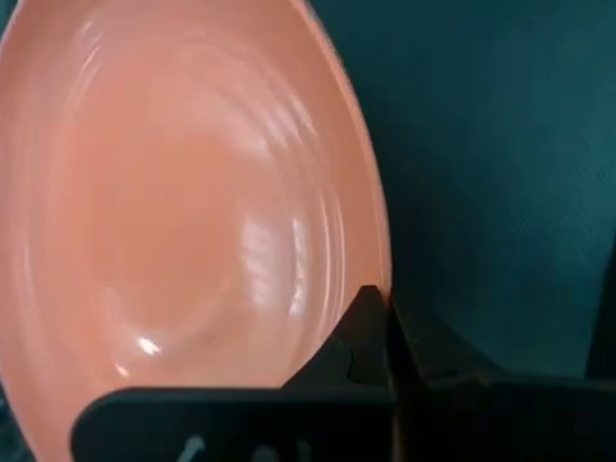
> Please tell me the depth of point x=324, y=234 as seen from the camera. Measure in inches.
Roughly 5.6in
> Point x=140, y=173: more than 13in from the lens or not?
No
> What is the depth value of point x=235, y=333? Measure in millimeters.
Roughly 166mm
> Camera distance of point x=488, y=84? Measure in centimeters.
Roughly 16.2cm
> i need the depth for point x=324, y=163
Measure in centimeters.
Roughly 13.7cm
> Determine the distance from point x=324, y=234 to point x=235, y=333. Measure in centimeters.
Roughly 5.7cm
